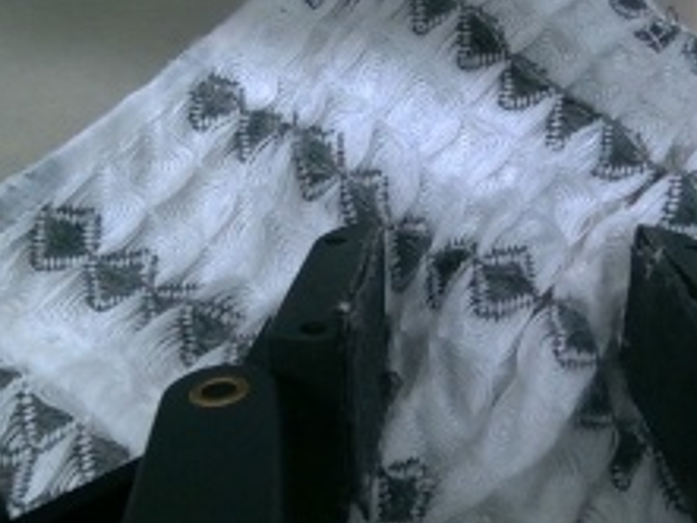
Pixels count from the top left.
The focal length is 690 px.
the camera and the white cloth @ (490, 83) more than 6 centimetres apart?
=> Yes
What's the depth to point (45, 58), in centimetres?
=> 15.1 centimetres
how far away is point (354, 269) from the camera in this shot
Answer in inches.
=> 3.4 inches
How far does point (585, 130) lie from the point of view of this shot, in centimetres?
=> 10.7 centimetres
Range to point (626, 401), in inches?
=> 3.5 inches
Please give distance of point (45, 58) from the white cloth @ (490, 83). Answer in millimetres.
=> 94 millimetres
